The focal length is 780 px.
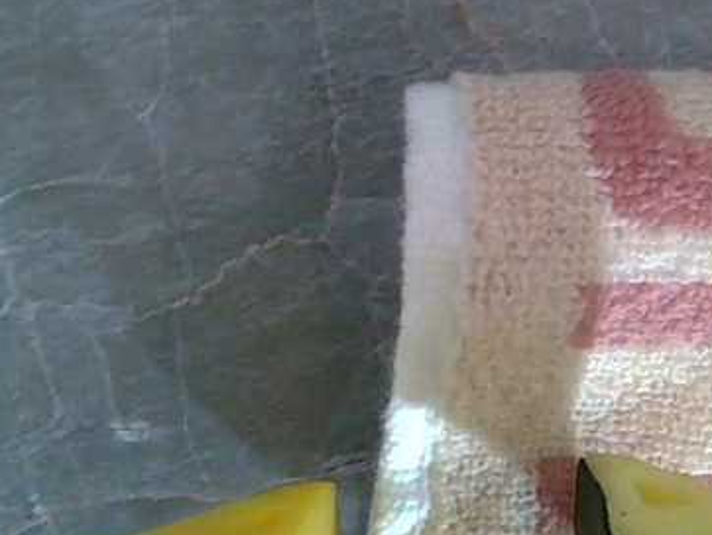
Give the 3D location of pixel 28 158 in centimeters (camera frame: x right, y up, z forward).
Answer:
(-4.1, 1.4, 10.2)

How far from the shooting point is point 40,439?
0.368 ft

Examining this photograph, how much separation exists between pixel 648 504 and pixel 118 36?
8.1 cm

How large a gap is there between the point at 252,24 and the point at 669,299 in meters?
0.060

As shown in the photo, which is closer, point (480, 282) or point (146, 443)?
point (480, 282)

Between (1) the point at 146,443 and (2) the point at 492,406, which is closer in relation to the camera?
(2) the point at 492,406

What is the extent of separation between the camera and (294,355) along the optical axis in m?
0.109

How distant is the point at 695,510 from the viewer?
7.3 centimetres

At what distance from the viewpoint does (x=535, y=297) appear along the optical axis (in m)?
0.082

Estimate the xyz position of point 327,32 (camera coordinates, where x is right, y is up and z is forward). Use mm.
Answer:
(-4, 30, 98)

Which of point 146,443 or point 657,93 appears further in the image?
point 146,443

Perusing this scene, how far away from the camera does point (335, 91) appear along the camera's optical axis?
3.92 inches

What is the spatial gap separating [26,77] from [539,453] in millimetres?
78

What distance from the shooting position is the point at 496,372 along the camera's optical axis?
8.6 cm

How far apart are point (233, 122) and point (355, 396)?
4.1 centimetres

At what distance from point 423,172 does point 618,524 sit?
0.041 m

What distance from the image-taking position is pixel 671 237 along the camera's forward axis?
0.258 feet

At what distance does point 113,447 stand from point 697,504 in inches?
3.03

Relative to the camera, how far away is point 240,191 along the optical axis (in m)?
0.103

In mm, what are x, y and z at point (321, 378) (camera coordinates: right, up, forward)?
(-5, -15, 110)

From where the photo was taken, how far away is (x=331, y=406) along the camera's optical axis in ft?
0.365
